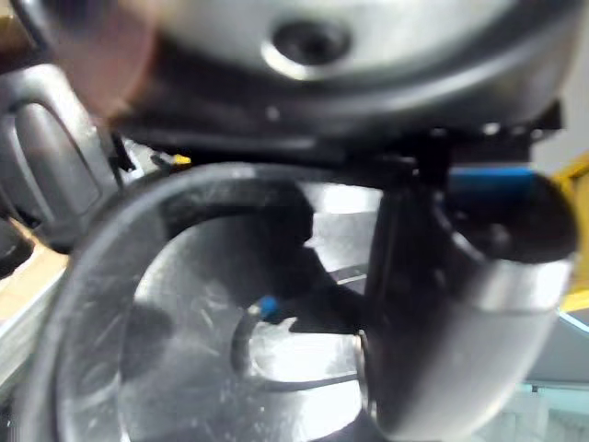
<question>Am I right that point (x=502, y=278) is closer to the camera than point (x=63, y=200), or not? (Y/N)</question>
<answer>Y.</answer>
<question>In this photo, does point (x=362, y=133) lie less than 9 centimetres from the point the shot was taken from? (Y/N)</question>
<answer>Y.</answer>
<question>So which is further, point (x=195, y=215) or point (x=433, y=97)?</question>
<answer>Point (x=195, y=215).</answer>
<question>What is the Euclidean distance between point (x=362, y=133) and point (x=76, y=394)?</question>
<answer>8.2 centimetres.</answer>
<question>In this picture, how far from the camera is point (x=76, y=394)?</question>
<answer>6.1 centimetres.</answer>
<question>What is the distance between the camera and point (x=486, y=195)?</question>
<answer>4.7 centimetres.</answer>
